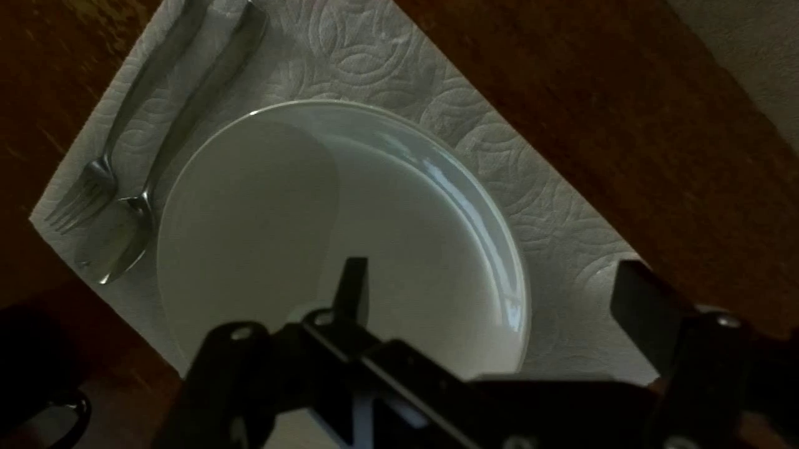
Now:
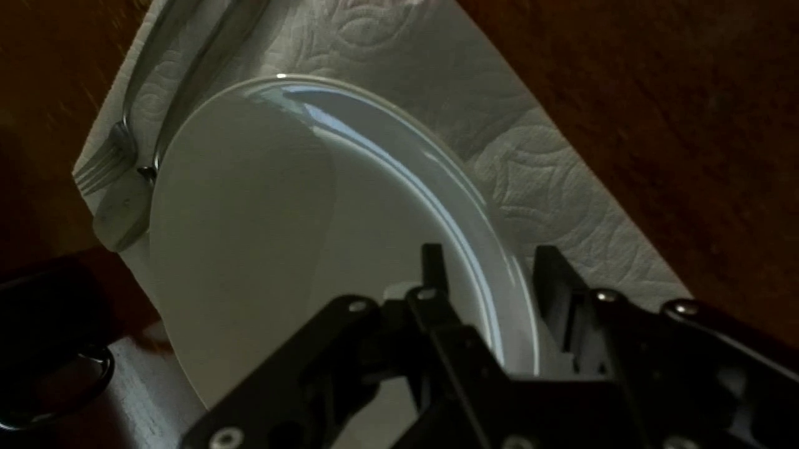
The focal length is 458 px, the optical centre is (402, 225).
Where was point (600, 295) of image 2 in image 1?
on the gripper
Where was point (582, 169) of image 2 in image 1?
[529, 149]
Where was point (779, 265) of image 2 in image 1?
[645, 193]
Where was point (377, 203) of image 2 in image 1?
[379, 194]
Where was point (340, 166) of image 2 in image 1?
[346, 169]
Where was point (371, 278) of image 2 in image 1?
[375, 255]
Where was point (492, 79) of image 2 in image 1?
[457, 94]
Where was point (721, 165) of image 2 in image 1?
[606, 137]
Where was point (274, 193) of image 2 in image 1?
[285, 199]
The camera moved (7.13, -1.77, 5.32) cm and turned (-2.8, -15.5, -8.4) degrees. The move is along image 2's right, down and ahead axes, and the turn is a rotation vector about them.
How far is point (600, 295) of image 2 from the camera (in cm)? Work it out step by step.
In image 1: it moves with the camera, so can't triangulate
Estimated depth ≈ 12.6 cm
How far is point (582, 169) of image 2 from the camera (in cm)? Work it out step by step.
In image 1: (529, 149)
Lens distortion: small
Without the rotation = (529, 149) rotated by (2.8, 15.5, 8.4) degrees = (692, 146)
Parallax in x = 692 − 582 = 110 px
Pixels from centre = 692 − 402 = 290 px
Depth = (focal length × move right − pixels from centre × move ahead) / parallax = (458 × 7.13 − 290 × 5.32) / 110 = (3265.54 − 1542.8) / 110 = 1722.74 / 110 = 15.7 cm
